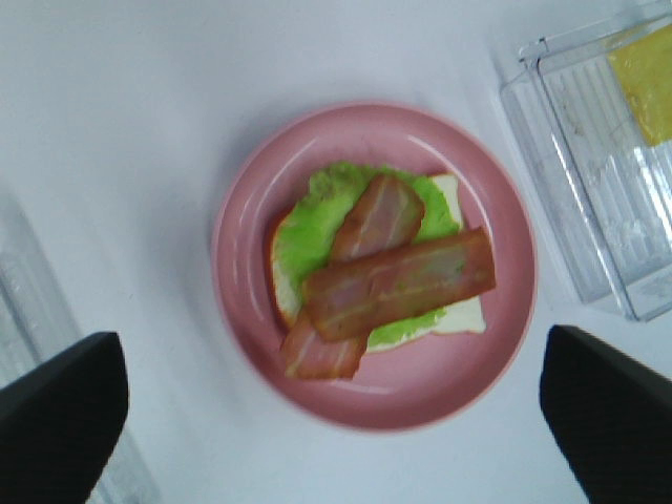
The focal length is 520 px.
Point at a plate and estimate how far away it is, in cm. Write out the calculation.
Position in the image: (421, 382)
Opposite edges: (374, 103), (374, 428)
Size in pixels = 428 - 103 = 325 px
Real size ~ 20.2 cm
Distance = focal length * real size / size in pixels = 520 * 20.2 / 325 = 32.3 cm
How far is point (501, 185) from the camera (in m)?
0.344
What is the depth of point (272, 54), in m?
0.339
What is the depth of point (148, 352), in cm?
31.4
